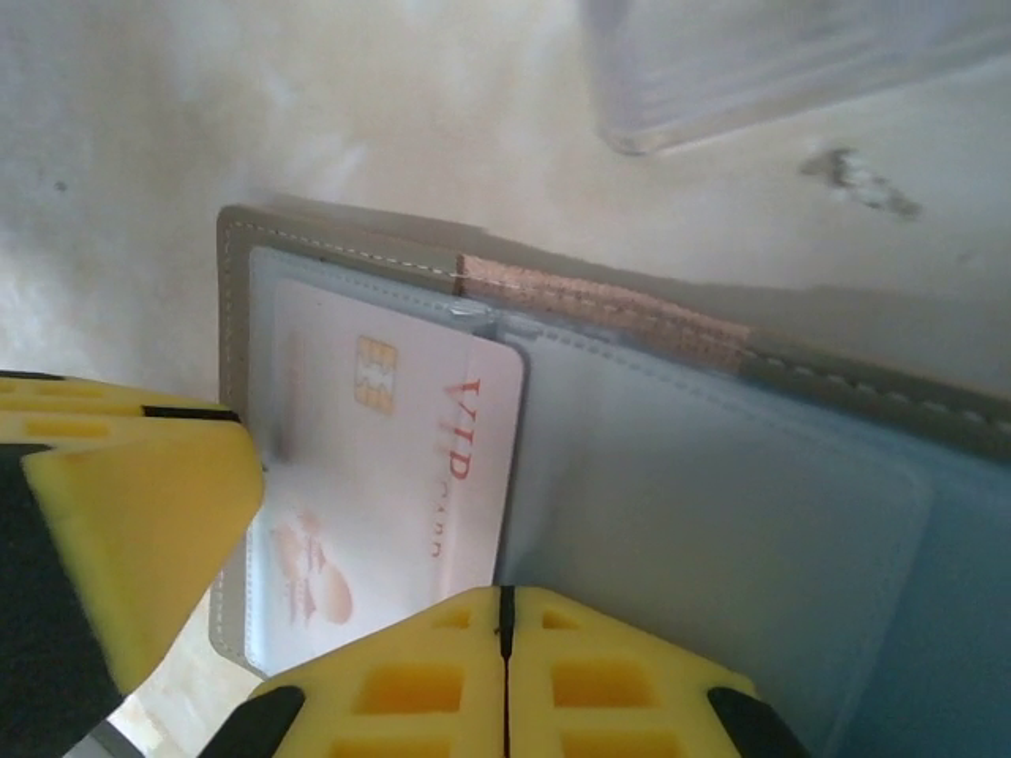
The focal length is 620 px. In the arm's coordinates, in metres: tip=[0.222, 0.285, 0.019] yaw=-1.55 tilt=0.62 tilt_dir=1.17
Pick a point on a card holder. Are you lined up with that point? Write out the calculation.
Card holder: pixel (743, 506)
Spot straight below the gripper: (544, 589)
Error right in the picture ≈ 0.029 m
Error up in the picture ≈ 0.020 m
Picture right, in the arm's axes = (cos(yaw), sin(yaw)) = (cos(-1.55), sin(-1.55)) = (0.021, -1.000)
Picture up, in the arm's axes = (-sin(yaw), cos(yaw)) = (1.000, 0.021)
Move = error right · picture right + error up · picture up = 0.029 · (0.021, -1.000) + 0.020 · (1.000, 0.021) = (0.021, -0.029) m
Goal = tip + move = (0.222, 0.285) + (0.021, -0.029) = (0.243, 0.256) m
Distance to move = √(0.021² + (-0.029)²) = 0.036 m
Lined up (within 0.02 m)? 0.036 ≥ 0.02, so no
